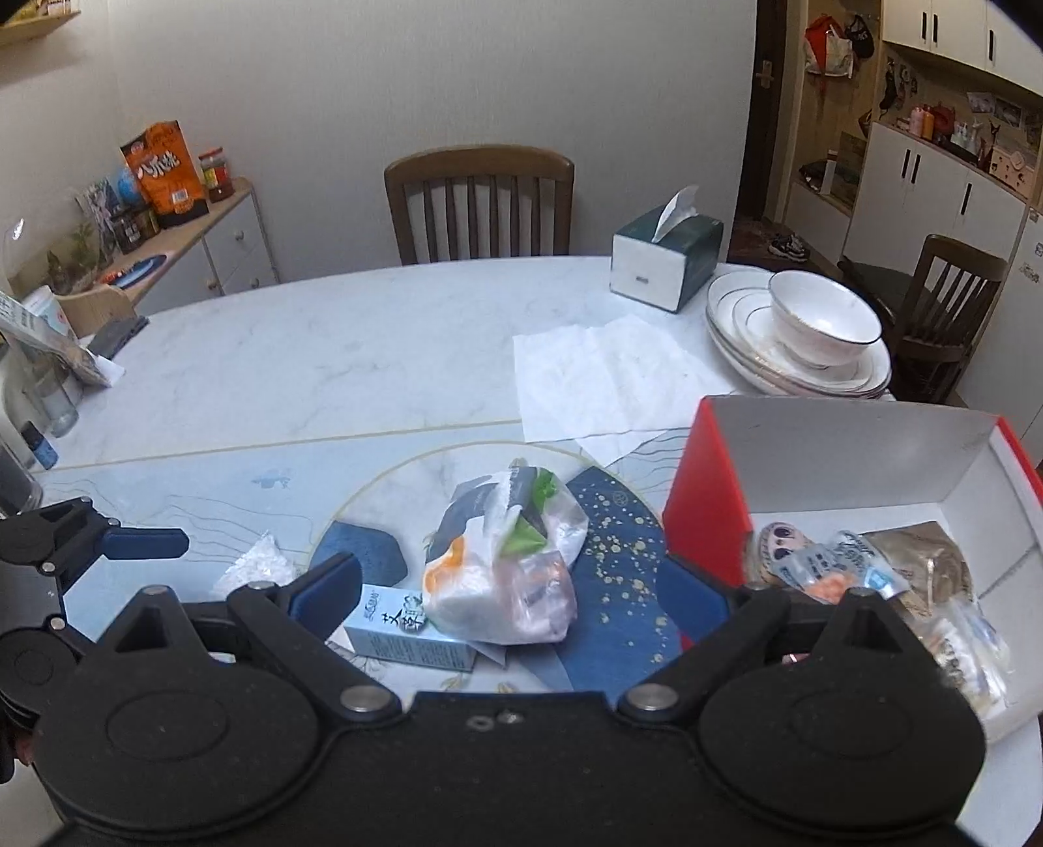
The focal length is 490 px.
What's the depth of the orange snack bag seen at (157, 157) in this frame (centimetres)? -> Roughly 70.3 centimetres from the viewpoint.
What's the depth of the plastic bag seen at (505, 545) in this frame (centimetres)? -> Roughly 23.0 centimetres from the viewpoint.
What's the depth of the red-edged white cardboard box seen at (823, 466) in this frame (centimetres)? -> Roughly 27.4 centimetres from the viewpoint.
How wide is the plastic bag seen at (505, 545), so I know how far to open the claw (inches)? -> 3.1 inches
